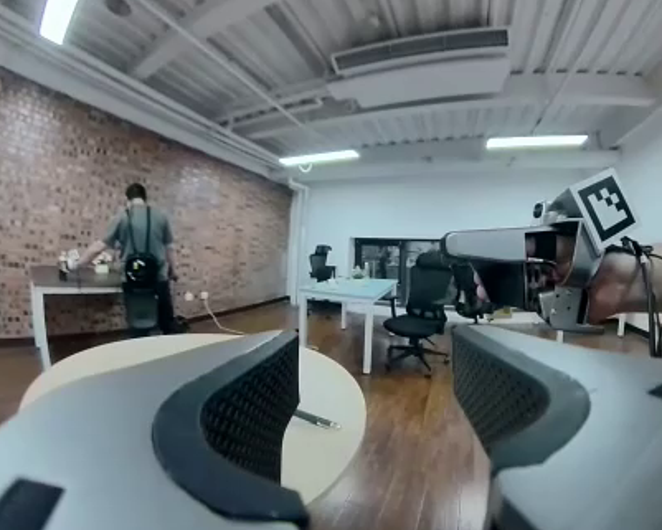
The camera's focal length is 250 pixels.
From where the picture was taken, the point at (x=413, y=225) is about 13 ft away.
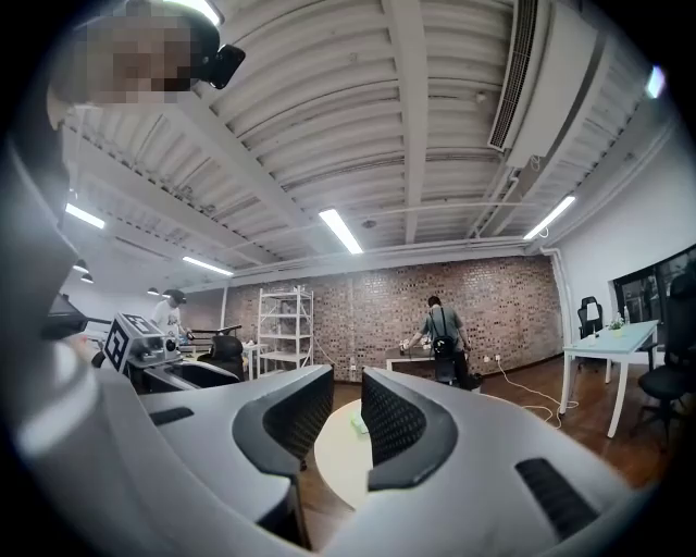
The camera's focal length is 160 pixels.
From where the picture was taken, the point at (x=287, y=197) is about 6 ft away.
